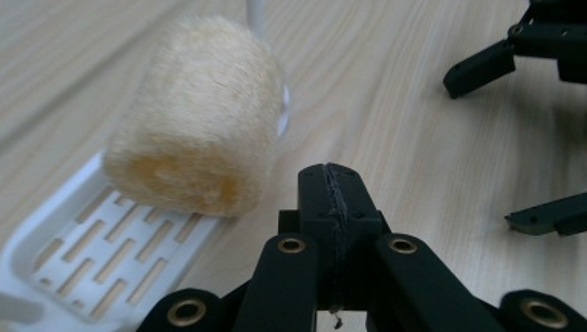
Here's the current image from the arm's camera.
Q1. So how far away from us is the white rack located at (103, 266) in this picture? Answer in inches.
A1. ~5.7 in

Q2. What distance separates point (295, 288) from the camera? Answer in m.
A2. ~0.058 m

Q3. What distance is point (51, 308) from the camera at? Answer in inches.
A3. ~4.9 in

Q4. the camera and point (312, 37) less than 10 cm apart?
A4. nope

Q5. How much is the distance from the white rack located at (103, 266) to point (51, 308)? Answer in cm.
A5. ~2.5 cm

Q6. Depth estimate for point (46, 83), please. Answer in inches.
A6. ~7.8 in

